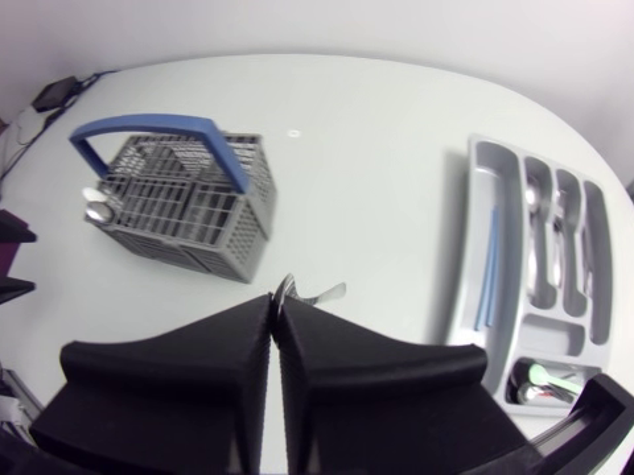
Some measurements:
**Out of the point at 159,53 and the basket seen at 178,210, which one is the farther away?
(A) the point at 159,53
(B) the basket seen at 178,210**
(A) the point at 159,53

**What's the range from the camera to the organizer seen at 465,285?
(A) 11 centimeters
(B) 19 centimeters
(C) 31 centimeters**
(C) 31 centimeters

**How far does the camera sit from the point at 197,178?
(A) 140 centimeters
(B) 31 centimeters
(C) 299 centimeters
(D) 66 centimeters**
(B) 31 centimeters

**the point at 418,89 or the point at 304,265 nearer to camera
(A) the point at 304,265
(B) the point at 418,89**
(A) the point at 304,265

